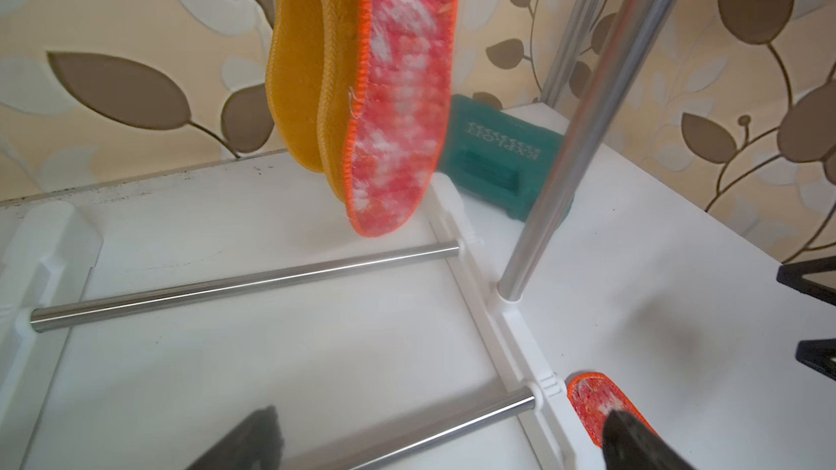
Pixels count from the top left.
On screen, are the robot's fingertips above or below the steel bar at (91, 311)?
Below

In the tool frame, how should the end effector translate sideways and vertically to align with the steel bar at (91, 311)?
Left by 28.0 centimetres, then down by 8.1 centimetres

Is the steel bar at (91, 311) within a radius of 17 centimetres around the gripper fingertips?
Nope

